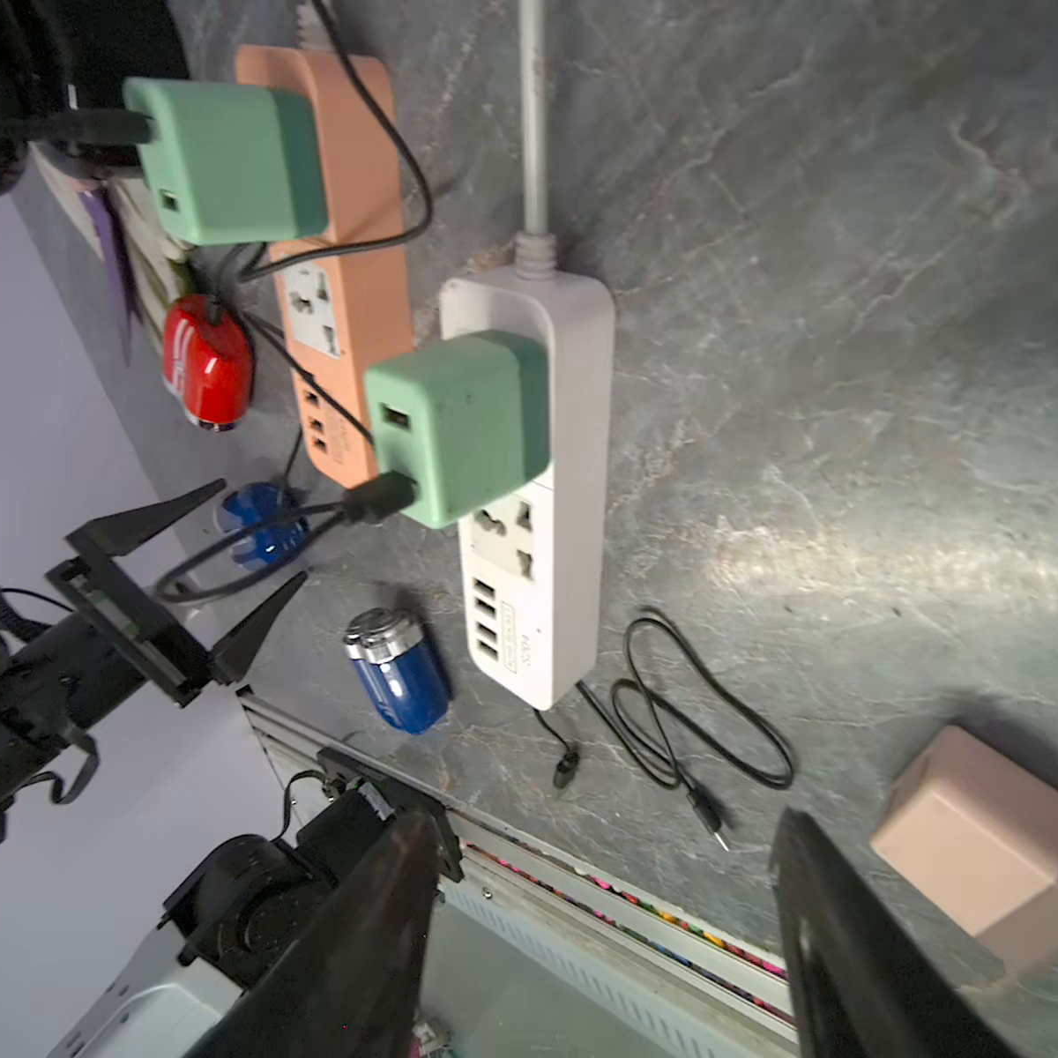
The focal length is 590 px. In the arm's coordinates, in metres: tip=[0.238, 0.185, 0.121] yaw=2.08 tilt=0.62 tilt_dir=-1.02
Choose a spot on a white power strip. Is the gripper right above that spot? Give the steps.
White power strip: at (532, 541)
Going straight down, the gripper lands at: (827, 542)
Error right in the image ≈ -0.091 m
Error up in the image ≈ -0.017 m
Image right, in the arm's axes = (cos(yaw), sin(yaw)) = (cos(2.08), sin(2.08)) = (-0.487, 0.873)
Image up, in the arm's axes = (-sin(yaw), cos(yaw)) = (-0.873, -0.487)
Move = error right × image right + error up × image up = -0.091 × (-0.487, 0.873) + (-0.017) × (-0.873, -0.487) = (0.059, -0.071) m
Target = tip + move = (0.238, 0.185) + (0.059, -0.071) = (0.297, 0.114) m
Distance to move = √(0.059² + (-0.071)²) = 0.092 m
Lined up (within 0.02 m)? 0.092 ≥ 0.02, so no
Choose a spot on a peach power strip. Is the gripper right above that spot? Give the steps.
Peach power strip: at (344, 299)
Going straight down, the gripper lands at: (827, 542)
Error right in the image ≈ -0.183 m
Error up in the image ≈ 0.050 m
Image right, in the arm's axes = (cos(yaw), sin(yaw)) = (cos(2.08), sin(2.08)) = (-0.487, 0.873)
Image up, in the arm's axes = (-sin(yaw), cos(yaw)) = (-0.873, -0.487)
Move = error right × image right + error up × image up = -0.183 × (-0.487, 0.873) + 0.050 × (-0.873, -0.487) = (0.045, -0.184) m
Target = tip + move = (0.238, 0.185) + (0.045, -0.184) = (0.283, 0.001) m
Distance to move = √(0.045² + (-0.184)²) = 0.189 m
Lined up (within 0.02 m)? 0.189 ≥ 0.02, so no
